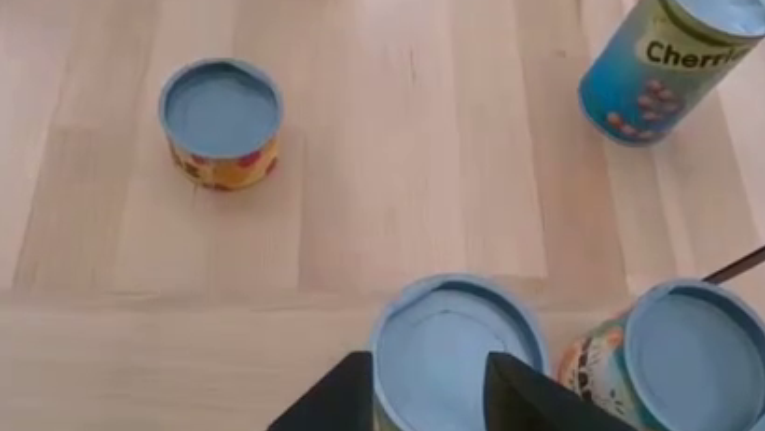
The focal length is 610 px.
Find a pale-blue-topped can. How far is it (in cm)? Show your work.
Location: (708, 12)
Endpoints: (638, 3), (717, 82)
Size in pixels = sqrt((717 - 638)^2 + (82 - 3)^2) = 112 px
Actual size ≈ 6.1 cm
Distance = focal length * actual size / size in pixels = 610 * 6.1 / 112 = 33.2 cm
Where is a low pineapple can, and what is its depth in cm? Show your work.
Location: (222, 97)
Endpoints: (221, 60), (221, 189)
Size in pixels = 189 - 60 = 129 px
Actual size ≈ 7.0 cm
Distance = focal length * actual size / size in pixels = 610 * 7.0 / 129 = 33.1 cm
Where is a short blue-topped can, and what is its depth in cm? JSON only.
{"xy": [678, 366], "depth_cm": 22.3}
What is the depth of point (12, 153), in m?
0.324
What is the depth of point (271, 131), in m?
0.315
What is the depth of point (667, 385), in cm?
22.0
